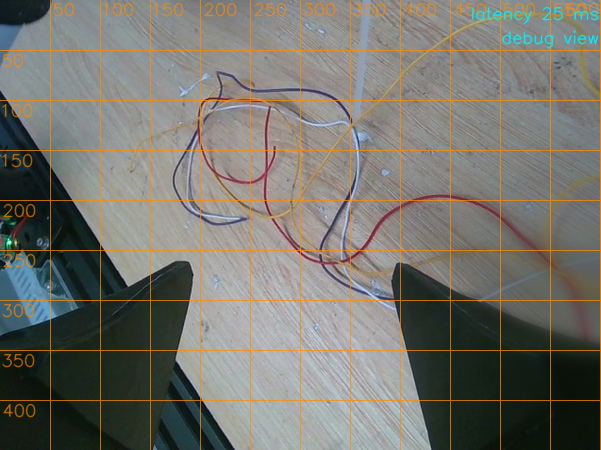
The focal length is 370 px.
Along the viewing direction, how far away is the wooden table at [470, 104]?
Roughly 25 cm.

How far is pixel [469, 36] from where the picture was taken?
Roughly 25 cm.

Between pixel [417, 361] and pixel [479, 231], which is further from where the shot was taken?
Pixel [479, 231].

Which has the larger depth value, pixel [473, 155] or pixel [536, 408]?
Pixel [473, 155].

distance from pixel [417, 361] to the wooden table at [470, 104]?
Roughly 19 cm.

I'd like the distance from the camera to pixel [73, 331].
Roughly 8 cm.

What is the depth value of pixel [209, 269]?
Roughly 32 cm.

